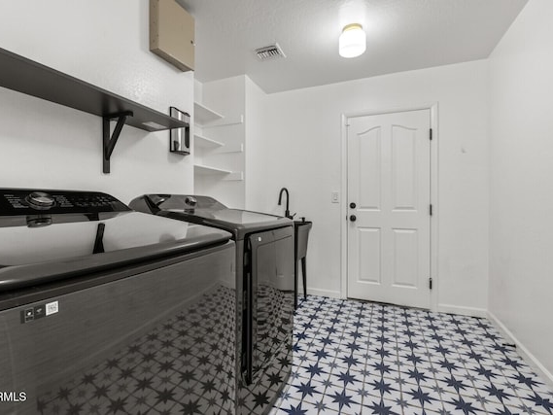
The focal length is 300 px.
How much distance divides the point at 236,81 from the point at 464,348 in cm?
308

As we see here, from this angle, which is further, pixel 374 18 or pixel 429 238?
pixel 429 238

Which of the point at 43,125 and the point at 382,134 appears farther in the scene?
the point at 382,134

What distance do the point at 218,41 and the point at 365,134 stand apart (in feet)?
5.75

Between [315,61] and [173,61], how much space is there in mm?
1488

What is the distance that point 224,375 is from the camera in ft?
3.41

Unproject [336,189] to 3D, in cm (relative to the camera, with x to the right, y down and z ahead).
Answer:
(67, -21, 332)

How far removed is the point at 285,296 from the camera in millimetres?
1677

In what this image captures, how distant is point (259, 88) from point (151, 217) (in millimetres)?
2609

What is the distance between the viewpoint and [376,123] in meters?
3.17

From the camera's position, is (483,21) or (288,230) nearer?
(288,230)

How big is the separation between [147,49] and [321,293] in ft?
9.33

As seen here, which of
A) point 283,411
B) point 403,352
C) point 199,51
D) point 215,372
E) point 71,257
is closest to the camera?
point 71,257

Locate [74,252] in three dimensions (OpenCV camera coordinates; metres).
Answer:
(-0.43, 0.10, 0.62)

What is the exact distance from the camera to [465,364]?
1.98m

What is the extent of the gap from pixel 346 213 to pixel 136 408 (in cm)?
286

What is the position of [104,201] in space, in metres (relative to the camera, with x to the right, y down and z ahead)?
(-0.76, -0.03, 1.29)

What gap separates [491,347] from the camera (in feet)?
7.34

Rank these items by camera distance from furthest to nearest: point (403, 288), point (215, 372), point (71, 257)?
point (403, 288) → point (215, 372) → point (71, 257)

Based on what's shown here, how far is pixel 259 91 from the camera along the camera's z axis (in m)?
3.40

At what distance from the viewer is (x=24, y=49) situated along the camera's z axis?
1.12 metres

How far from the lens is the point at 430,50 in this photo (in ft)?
8.65

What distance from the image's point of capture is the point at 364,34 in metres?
2.23
